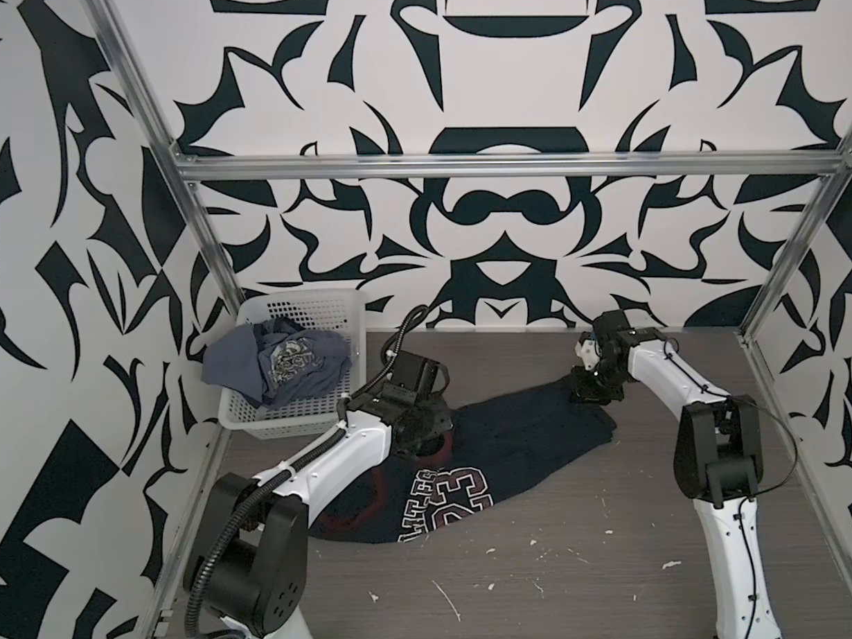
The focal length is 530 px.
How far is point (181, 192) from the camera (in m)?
0.973
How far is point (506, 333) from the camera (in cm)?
127.9
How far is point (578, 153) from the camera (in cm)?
96.2
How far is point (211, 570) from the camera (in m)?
0.407
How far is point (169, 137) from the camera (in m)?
0.916
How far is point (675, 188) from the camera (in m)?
1.019
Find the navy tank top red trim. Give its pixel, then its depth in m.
(429, 486), 0.922 m
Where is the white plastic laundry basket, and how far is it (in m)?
(342, 313), 1.202 m
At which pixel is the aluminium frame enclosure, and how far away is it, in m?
(192, 165), 0.941 m
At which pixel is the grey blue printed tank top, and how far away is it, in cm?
(280, 362), 107.1 cm
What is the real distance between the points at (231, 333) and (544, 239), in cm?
67.7
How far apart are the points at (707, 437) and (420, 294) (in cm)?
74.0
